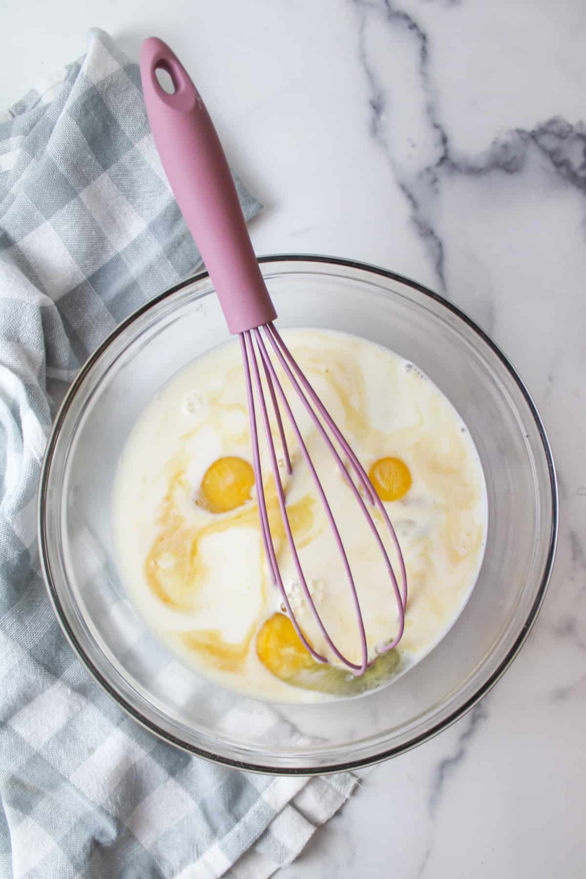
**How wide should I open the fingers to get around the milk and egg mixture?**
Around 17.4 cm across.

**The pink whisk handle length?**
Roughly 11.0 cm at its longest.

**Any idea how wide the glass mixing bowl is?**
The glass mixing bowl: about 24.4 cm.

